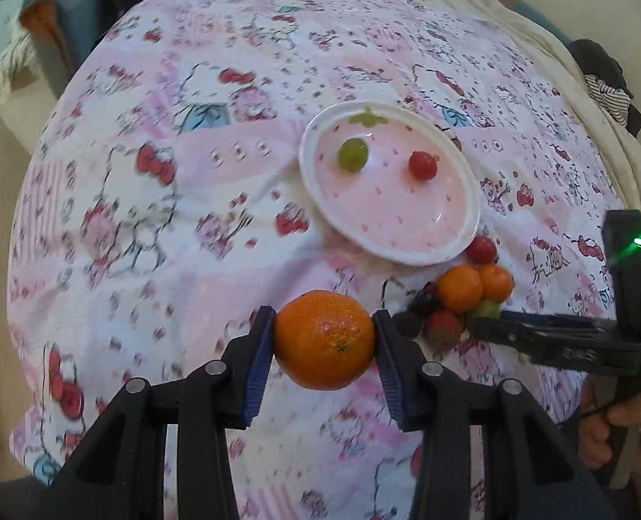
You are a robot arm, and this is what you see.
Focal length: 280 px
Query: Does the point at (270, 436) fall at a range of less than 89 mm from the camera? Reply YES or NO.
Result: NO
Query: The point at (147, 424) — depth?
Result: Its depth is about 56 mm.
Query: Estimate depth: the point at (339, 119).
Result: 270 mm or so.
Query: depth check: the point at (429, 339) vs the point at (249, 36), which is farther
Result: The point at (249, 36), by depth.
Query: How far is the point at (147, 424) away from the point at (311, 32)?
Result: Somewhere around 501 mm.
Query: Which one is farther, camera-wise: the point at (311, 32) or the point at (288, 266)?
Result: The point at (311, 32) is further.
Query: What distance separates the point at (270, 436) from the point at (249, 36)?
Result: Approximately 479 mm.
